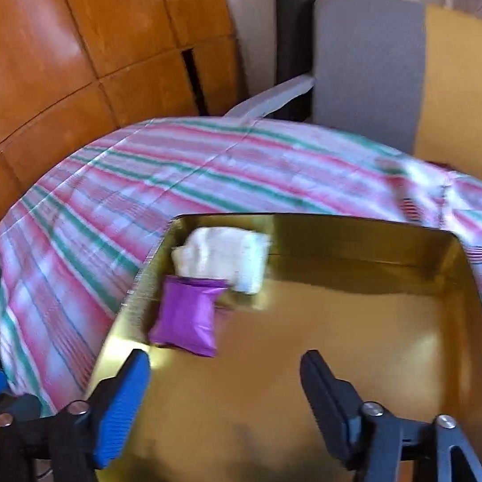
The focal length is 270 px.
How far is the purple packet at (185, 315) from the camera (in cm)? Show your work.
Physical span: about 6.0 cm
Endpoints: (180, 349), (192, 278)
Span in pixels = sqrt((192 - 180)^2 + (349 - 278)^2) = 72 px
Depth = focal length * physical span / span in pixels = 270 * 6.0 / 72 = 22.5 cm
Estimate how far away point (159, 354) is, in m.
0.231
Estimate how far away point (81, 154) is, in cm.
61.6
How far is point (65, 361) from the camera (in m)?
0.242
